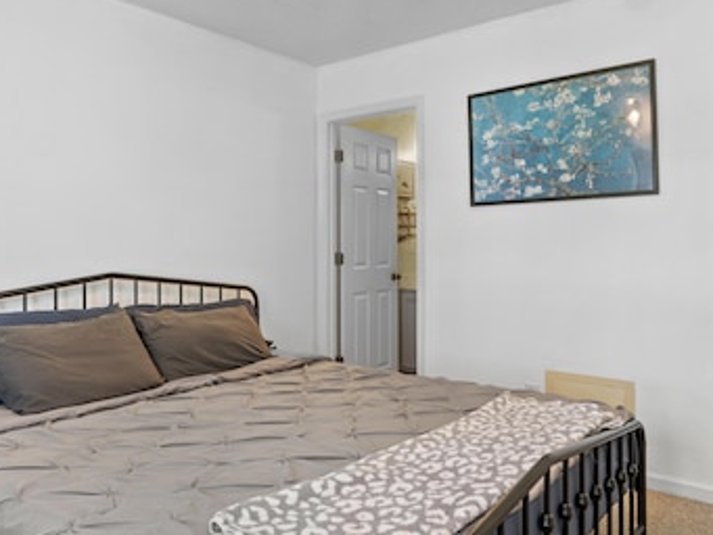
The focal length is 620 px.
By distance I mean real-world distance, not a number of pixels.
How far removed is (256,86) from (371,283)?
1817mm

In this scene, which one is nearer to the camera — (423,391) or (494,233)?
(423,391)

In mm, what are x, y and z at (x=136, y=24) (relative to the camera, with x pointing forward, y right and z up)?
(3266, -1206, 1337)

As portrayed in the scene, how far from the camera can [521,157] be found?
11.9 feet

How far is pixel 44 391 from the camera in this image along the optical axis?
7.35 feet

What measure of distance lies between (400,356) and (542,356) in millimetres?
2091

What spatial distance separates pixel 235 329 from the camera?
3.12 metres

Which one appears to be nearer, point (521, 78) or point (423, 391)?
point (423, 391)

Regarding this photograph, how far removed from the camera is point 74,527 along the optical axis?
1.35 m

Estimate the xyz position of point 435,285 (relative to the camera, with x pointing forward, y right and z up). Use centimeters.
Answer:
(402, 49, -10)

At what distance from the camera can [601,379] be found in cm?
345

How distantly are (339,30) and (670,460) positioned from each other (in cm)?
297

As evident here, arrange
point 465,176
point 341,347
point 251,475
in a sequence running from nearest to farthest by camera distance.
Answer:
point 251,475
point 465,176
point 341,347

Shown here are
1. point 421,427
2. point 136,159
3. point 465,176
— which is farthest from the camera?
point 465,176

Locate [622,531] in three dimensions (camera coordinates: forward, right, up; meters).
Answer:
(2.39, 0.95, -0.95)

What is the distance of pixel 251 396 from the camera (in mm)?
2520

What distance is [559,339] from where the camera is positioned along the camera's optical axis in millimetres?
3589

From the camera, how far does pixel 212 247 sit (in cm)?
373

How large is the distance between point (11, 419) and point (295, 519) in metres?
1.34

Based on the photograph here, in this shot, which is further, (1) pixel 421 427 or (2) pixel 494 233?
(2) pixel 494 233

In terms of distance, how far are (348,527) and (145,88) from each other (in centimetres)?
279

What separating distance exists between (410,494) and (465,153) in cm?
274

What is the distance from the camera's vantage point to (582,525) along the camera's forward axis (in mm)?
2031
